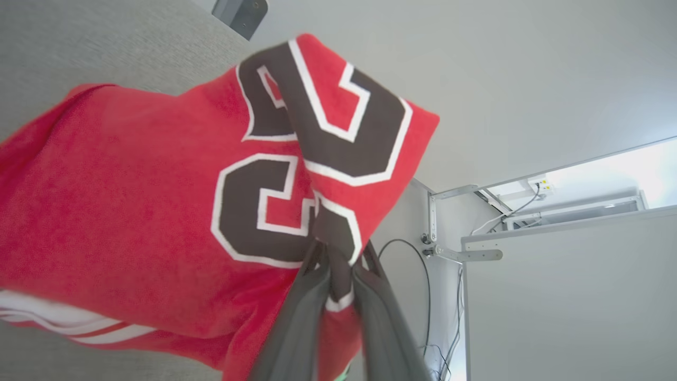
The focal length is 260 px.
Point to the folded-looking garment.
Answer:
(133, 200)

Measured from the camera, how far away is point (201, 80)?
25.1cm

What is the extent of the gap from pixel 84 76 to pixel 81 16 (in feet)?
0.18

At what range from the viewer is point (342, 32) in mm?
547

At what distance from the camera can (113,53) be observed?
199 mm

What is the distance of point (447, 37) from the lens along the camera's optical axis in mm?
509

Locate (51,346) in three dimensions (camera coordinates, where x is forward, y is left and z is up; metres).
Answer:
(0.141, 0.167, -0.091)

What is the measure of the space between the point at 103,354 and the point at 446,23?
63.6cm

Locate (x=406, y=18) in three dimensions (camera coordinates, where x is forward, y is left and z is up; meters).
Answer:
(0.498, -0.133, 0.332)

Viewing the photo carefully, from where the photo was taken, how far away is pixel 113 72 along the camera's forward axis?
196mm

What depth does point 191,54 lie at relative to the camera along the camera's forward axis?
0.821ft

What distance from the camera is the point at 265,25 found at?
550 millimetres

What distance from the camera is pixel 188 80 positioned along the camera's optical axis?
241mm
